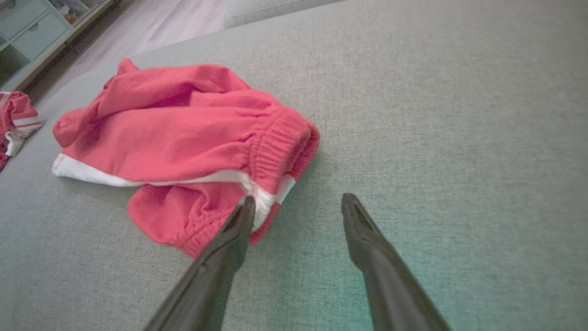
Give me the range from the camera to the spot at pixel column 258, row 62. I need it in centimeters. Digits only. 25.5
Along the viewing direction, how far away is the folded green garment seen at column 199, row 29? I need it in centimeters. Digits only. can't see any folded green garment
